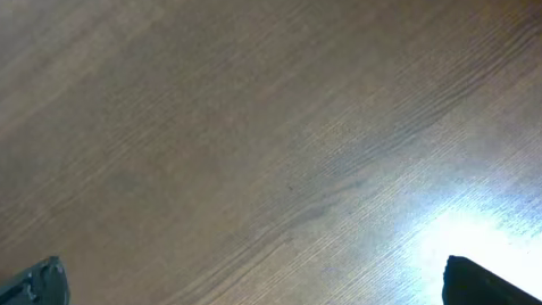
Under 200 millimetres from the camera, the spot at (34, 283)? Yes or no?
Yes.

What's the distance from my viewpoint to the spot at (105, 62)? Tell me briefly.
Roughly 387 millimetres from the viewpoint.

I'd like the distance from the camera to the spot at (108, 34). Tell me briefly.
About 389 millimetres.

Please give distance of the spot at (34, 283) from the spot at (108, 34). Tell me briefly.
Best guess: 372 millimetres.

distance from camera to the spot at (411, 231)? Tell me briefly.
Roughly 393 millimetres.

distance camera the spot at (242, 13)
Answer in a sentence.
I'd say 400 millimetres.

